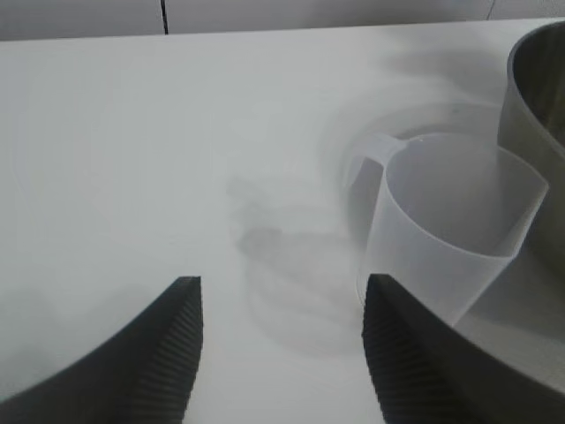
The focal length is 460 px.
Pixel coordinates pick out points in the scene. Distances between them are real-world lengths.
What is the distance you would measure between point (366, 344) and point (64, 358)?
16.2 cm

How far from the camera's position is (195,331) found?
11.3 cm

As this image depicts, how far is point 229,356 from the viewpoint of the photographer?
22.0 cm

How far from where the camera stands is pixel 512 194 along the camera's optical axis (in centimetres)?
23.4

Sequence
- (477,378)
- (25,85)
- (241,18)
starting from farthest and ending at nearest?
(241,18) → (25,85) → (477,378)

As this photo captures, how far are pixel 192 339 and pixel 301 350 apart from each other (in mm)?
126

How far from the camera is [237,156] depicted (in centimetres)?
31.4

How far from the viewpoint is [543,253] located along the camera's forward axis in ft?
0.80

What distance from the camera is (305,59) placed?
0.41 meters

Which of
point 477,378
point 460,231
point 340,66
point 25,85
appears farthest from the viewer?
point 340,66

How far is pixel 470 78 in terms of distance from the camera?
1.375 feet

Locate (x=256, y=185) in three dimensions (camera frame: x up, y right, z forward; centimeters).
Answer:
(1.0, -2.1, 29.7)

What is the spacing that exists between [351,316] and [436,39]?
342 mm

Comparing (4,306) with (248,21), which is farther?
(248,21)

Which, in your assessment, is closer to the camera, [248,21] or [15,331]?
[15,331]

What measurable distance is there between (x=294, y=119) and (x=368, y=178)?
0.08 metres

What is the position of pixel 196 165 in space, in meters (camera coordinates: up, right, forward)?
(0.023, -0.062, 0.304)

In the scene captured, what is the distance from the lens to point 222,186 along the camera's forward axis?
293 mm

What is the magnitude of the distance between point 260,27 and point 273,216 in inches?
11.87

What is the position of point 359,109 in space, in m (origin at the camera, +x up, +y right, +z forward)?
(0.073, 0.057, 0.367)

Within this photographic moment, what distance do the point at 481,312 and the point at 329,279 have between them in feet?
0.27

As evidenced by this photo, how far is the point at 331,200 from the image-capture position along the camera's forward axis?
29.4 centimetres

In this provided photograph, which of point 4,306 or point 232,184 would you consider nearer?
point 4,306
